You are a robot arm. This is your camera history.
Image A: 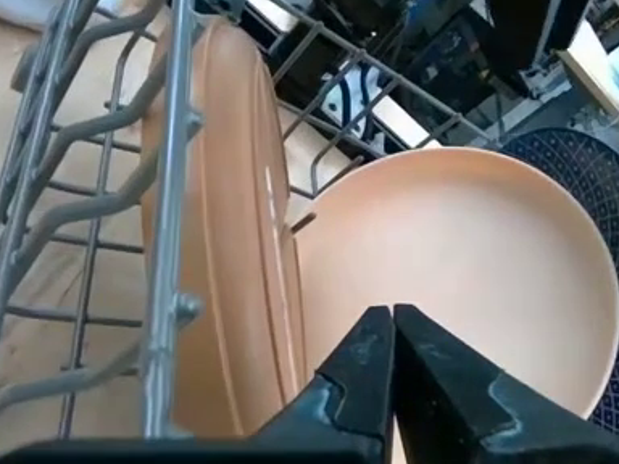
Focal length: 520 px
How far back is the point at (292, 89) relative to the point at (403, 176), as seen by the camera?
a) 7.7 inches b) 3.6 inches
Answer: a)
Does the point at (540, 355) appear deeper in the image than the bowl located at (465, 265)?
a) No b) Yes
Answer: a)
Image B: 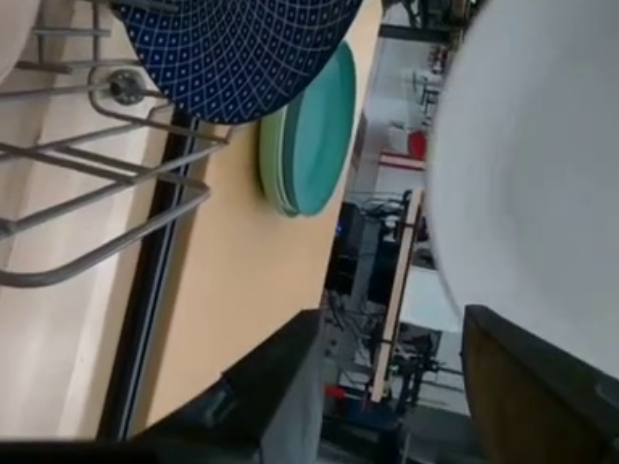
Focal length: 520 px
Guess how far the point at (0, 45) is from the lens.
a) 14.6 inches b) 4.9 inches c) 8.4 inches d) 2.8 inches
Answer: b)
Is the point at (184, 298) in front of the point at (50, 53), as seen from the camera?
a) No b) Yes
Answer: a)
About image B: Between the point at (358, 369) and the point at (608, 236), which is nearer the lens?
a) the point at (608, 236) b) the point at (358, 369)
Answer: a)
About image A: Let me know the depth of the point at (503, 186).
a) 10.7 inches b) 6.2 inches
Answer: a)
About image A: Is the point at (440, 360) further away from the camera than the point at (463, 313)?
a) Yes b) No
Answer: b)
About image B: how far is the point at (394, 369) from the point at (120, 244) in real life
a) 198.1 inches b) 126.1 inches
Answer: b)
